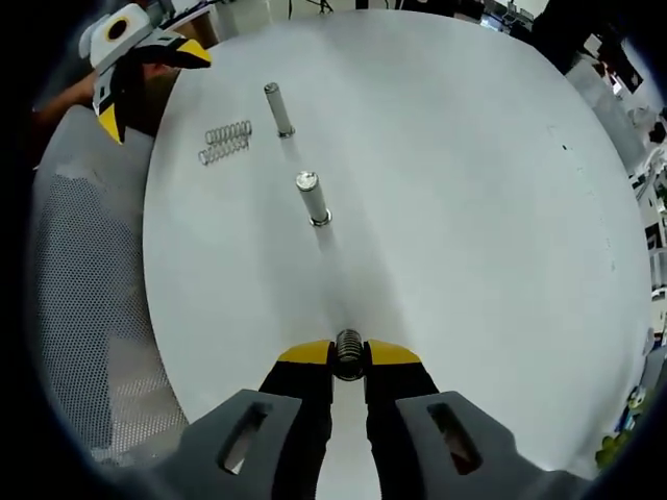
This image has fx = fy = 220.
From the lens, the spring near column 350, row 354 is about 10 cm away.
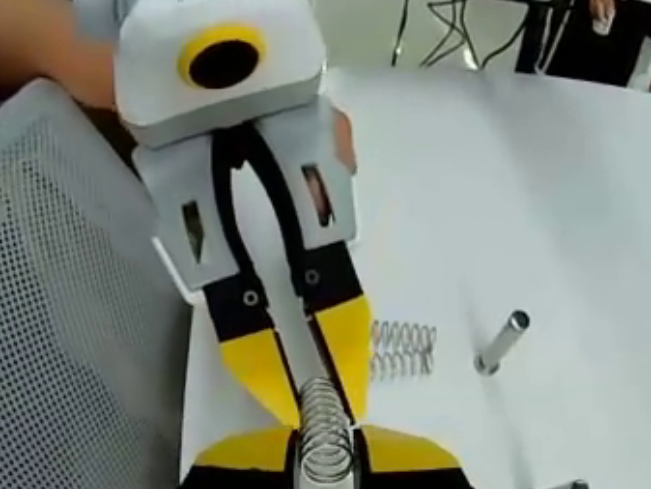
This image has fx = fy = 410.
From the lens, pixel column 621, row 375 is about 22 cm away.
